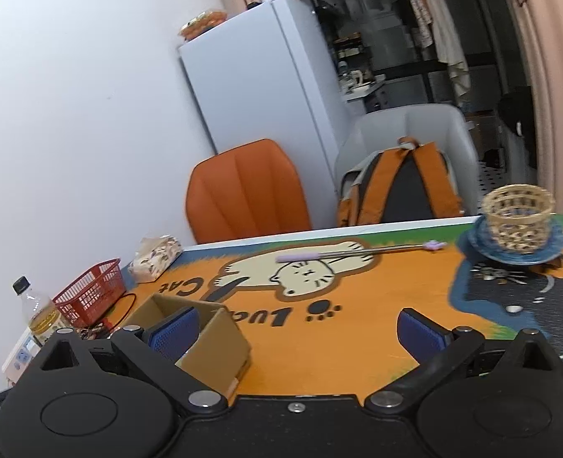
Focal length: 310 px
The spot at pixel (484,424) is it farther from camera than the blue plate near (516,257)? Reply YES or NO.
NO.
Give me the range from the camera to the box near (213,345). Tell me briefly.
I'd say 0.325 meters.
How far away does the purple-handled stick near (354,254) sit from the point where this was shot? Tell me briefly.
Close to 0.541 meters.
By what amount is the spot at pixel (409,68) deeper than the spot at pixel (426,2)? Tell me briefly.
Approximately 0.963 meters.
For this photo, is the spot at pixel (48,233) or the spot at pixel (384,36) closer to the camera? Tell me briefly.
Pretty sure it's the spot at pixel (48,233).
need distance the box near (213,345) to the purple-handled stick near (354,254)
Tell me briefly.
Somewhere around 0.311 meters.
